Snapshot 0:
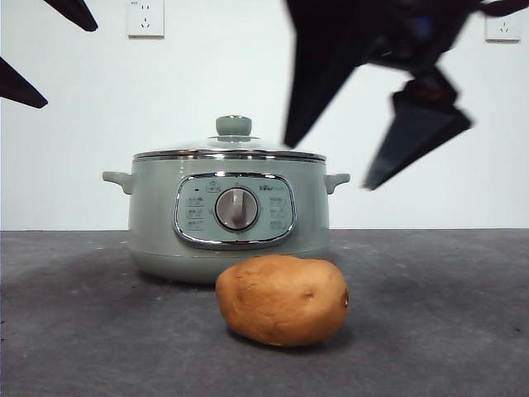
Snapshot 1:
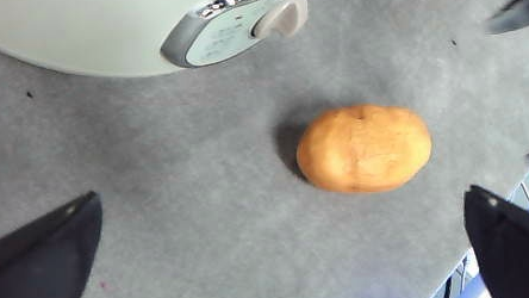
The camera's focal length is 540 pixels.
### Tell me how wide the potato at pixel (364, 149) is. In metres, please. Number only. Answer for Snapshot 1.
0.06

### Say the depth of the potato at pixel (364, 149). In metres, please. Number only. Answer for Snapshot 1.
0.35

